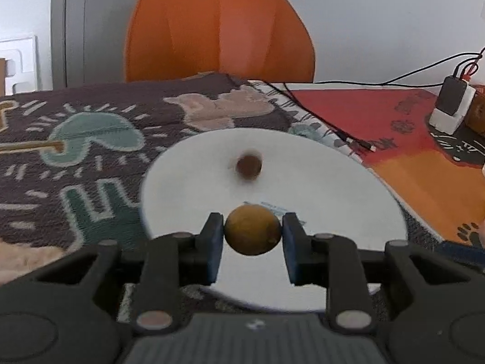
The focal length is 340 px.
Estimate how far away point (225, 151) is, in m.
0.31
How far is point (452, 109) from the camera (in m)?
0.55
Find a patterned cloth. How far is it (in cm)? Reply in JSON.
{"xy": [54, 167], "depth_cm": 28.4}
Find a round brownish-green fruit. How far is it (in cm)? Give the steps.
Pixel: (252, 229)
Edges: (252, 204), (252, 255)
Apparent size = 255 - 204 = 51 px
Real size ≈ 2.1 cm
Depth = focal length × real size / apparent size = 340 × 2.1 / 51 = 14.0 cm
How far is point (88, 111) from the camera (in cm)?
38.4
